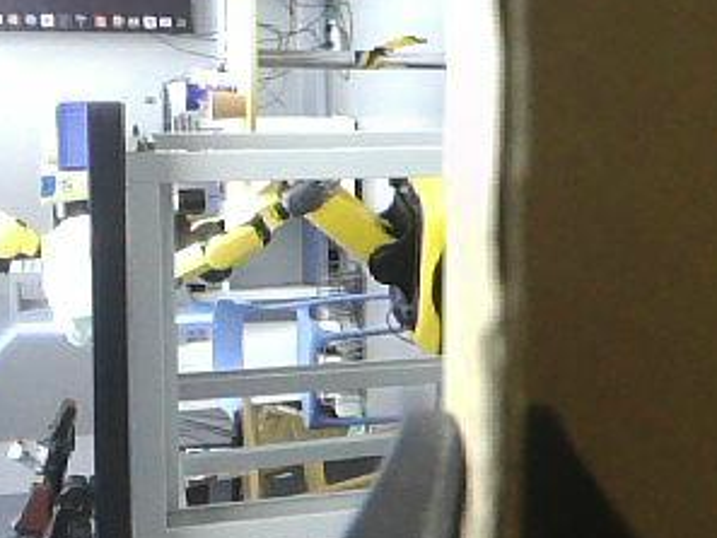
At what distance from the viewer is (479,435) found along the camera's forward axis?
109 millimetres

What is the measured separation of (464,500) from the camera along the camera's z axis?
0.101 meters

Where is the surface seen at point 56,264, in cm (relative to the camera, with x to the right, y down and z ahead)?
(-59.1, -1.3, 243.9)

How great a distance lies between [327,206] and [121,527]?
174.5cm

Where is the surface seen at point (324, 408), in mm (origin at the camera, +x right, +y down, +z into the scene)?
(-91, 388, 3382)

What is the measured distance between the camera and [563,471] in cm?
10.0

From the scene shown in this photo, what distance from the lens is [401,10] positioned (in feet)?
15.229

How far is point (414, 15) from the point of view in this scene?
449.4 cm

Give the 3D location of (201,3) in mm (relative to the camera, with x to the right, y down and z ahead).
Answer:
(-705, -1201, 5407)

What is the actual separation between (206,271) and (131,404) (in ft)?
5.742

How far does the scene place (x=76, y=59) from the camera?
5.372m

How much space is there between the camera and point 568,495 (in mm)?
96

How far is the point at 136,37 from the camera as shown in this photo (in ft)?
17.731

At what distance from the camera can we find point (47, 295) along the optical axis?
258.3 cm
